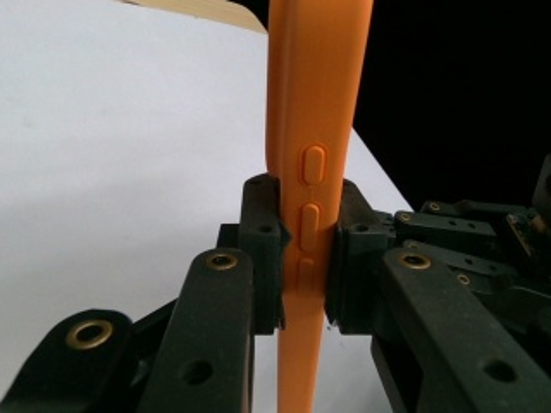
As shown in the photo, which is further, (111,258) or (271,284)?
(111,258)

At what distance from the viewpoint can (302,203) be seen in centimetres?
8.5

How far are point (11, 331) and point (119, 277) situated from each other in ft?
0.193

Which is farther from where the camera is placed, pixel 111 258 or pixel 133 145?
pixel 133 145

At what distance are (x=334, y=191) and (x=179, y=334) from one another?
0.045 meters

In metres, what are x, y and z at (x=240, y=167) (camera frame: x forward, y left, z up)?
(0.343, 0.032, 0.036)

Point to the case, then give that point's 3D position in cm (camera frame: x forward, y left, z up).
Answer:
(314, 129), at (7.7, -0.8, 1.6)

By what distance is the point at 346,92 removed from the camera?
0.073 m

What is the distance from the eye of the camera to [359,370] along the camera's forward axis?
0.302m

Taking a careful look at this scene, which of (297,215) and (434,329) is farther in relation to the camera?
(297,215)

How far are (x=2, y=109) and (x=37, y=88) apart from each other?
32 mm

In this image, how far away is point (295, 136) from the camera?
0.256ft

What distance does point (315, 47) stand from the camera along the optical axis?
0.225 ft

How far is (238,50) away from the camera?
46.0 cm

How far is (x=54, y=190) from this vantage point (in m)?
0.223

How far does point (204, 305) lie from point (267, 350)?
21.2 cm

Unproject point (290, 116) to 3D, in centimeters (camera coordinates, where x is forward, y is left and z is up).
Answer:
(7.6, -0.3, 1.8)

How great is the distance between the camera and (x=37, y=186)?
0.218 m
